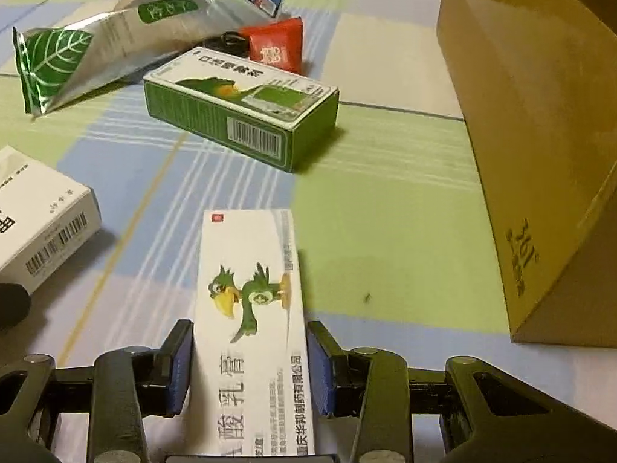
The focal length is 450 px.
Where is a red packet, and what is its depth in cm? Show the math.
Pixel: (275, 44)
Edges: (249, 45), (303, 45)
Size in pixels = 303 − 249 = 54 px
Real size ≈ 3.9 cm
Distance from the camera = focal length × real size / size in pixels = 450 × 3.9 / 54 = 32.5 cm
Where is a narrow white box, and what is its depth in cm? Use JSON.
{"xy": [251, 319], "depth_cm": 13.4}
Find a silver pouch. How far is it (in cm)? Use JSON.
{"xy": [106, 47], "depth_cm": 31.2}
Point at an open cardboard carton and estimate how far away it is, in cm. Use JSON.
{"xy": [571, 144], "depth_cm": 13.7}
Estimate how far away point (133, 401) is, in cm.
7.5
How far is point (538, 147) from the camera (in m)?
0.167
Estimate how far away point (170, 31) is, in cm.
33.1
